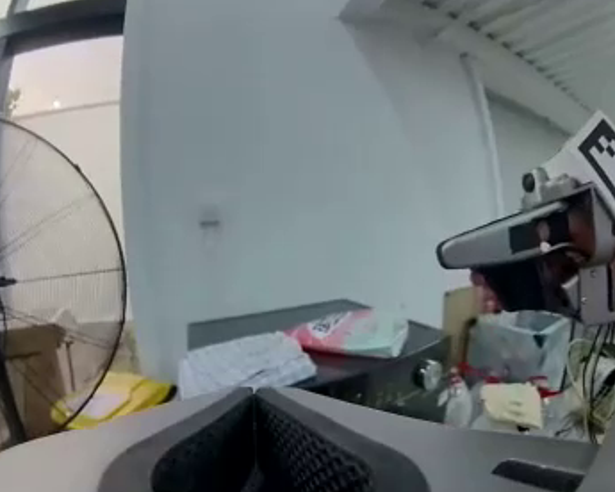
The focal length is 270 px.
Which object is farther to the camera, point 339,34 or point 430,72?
point 430,72

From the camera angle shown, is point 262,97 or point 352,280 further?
point 352,280

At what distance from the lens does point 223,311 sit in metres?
1.134

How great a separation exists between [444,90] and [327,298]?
1.676 m

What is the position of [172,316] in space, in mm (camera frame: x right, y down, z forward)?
(-577, 308, 1040)

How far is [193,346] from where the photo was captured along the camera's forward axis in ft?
2.033

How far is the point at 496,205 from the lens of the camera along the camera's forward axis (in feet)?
6.537

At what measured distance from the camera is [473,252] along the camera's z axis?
0.672 feet

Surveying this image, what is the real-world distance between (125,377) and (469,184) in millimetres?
2357

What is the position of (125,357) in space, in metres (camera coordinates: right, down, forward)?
(-1.047, 0.669, 1.277)

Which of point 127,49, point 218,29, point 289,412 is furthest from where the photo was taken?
point 218,29

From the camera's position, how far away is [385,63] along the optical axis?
151.8cm

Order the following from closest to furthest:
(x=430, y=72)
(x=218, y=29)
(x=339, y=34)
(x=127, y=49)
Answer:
(x=127, y=49)
(x=218, y=29)
(x=339, y=34)
(x=430, y=72)

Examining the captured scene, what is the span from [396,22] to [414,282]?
1680 millimetres

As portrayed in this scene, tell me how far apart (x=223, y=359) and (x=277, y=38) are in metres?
1.517

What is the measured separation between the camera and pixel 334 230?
53.55 inches

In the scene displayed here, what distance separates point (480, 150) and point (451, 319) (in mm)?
1256

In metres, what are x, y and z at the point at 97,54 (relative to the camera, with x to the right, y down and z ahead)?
(-1.249, -1.257, 1.166)

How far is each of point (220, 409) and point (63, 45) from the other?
2.267 meters

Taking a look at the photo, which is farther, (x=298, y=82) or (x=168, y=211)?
(x=298, y=82)

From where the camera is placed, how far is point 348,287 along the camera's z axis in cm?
139.6

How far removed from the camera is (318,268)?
1324mm

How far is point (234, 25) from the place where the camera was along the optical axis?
1.135 m
